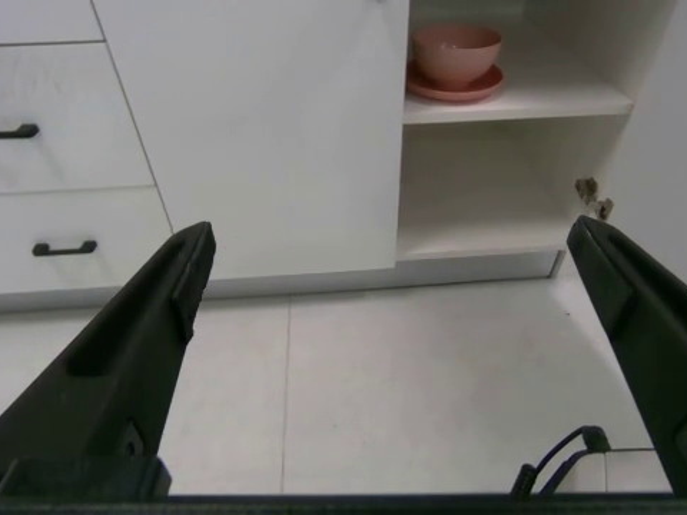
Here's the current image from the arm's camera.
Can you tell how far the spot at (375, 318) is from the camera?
Roughly 0.907 metres from the viewpoint.
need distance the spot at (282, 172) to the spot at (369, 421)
About 0.422 metres.
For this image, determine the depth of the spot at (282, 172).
Roughly 0.733 metres from the viewpoint.
